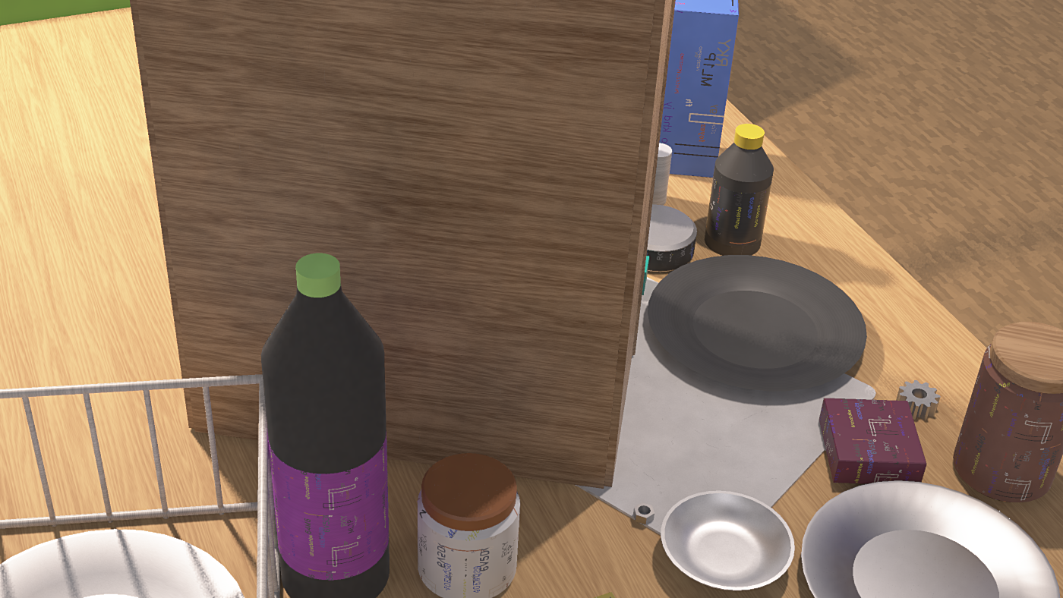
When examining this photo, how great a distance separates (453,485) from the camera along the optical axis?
1124 mm

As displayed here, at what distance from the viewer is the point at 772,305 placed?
1476 millimetres

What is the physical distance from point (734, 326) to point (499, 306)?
1.212 ft

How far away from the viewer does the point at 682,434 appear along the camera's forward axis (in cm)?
132.2

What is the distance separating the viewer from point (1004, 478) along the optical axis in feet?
4.108

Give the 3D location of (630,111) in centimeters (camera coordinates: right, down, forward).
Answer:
(7.1, -13.5, 103.1)

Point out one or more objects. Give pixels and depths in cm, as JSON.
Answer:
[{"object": "box", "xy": [871, 441], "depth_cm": 128.4}, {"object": "bottle", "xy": [327, 440], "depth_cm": 102.8}]

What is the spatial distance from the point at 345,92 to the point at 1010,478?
26.07 inches

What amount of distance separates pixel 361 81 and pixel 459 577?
39.3cm

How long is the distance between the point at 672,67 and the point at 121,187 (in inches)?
24.73

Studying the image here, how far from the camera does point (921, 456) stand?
1.271 m

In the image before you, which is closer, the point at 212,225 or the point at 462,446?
the point at 212,225

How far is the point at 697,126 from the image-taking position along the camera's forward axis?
64.39 inches

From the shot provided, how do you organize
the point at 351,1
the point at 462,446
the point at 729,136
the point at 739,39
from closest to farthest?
the point at 351,1
the point at 462,446
the point at 729,136
the point at 739,39

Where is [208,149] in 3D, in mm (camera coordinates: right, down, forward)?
(-249, -115, 1108)

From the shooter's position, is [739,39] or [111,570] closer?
[111,570]

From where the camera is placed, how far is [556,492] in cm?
125.9

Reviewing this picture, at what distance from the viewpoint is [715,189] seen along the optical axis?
1520 mm
